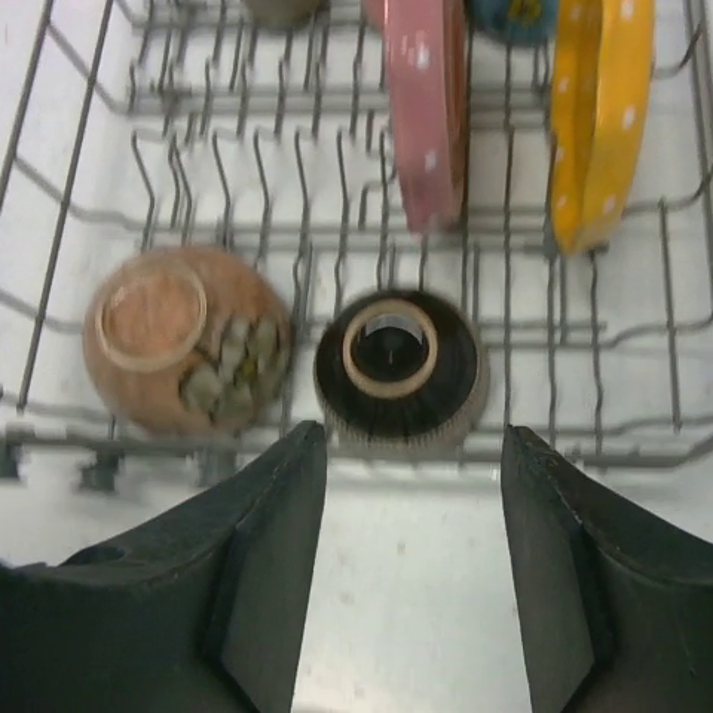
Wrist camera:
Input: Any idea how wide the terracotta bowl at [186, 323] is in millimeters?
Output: Around 118 mm
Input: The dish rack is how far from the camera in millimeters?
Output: Around 488 mm
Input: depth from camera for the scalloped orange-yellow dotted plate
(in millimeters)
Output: Around 282 mm
